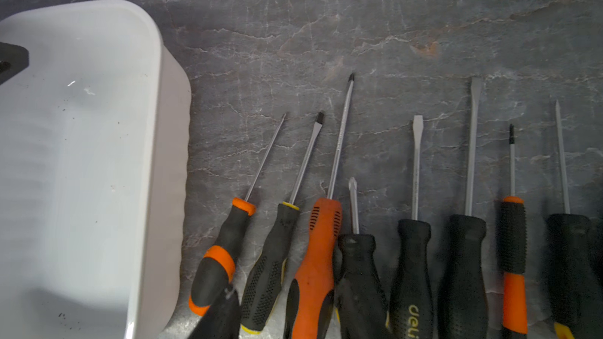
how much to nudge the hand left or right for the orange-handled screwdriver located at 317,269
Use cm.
1.9 to the right
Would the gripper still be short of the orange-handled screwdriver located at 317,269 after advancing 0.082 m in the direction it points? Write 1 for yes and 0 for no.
0
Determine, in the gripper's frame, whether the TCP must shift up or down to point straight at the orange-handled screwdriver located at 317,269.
down
